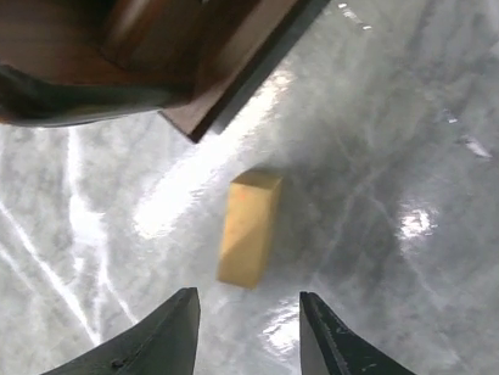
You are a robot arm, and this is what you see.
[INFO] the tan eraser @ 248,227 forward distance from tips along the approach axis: 0.008 m
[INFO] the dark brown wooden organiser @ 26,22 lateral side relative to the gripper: left
